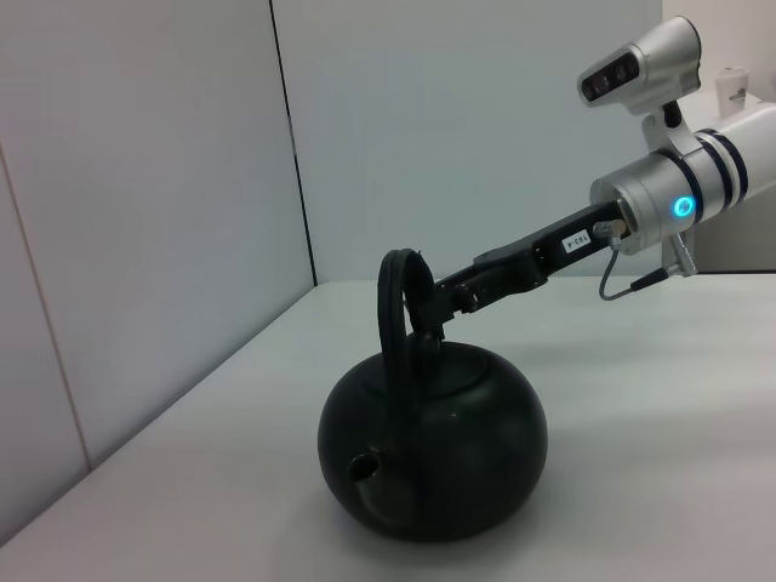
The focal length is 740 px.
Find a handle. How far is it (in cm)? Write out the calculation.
Location: (405, 273)
Endpoints: (400, 428), (407, 249)
Span in pixels = √((407 − 400)² + (428 − 249)²) = 179 px
Physical span ≈ 9.8 cm
Depth = focal length × physical span ÷ span in pixels = 740 × 9.8 ÷ 179 = 40.5 cm
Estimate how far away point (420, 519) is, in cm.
38.4
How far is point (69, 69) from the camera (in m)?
0.550
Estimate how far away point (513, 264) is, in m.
0.475
